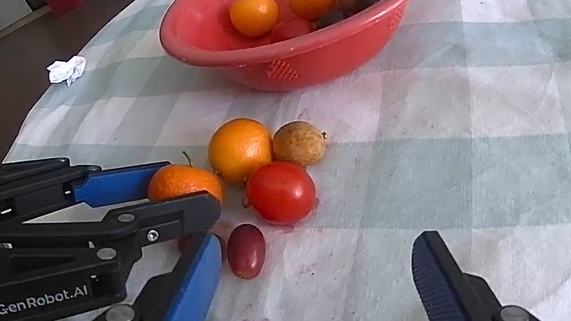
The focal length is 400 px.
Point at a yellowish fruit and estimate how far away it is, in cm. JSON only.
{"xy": [299, 142], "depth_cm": 20.8}
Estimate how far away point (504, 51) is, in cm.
23.1
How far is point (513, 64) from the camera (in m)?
0.222
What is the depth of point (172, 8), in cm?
28.1
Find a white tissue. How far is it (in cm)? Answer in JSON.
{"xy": [62, 72], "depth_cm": 38.2}
